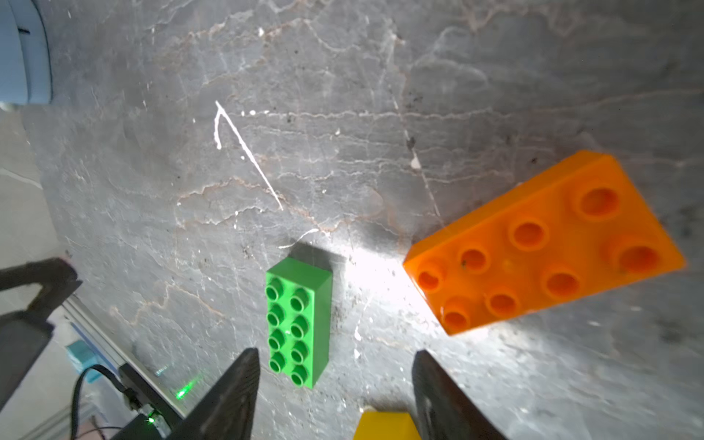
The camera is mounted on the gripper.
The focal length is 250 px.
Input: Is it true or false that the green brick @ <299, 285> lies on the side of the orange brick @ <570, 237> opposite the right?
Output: True.
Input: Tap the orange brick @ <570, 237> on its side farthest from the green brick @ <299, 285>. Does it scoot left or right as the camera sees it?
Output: Left.
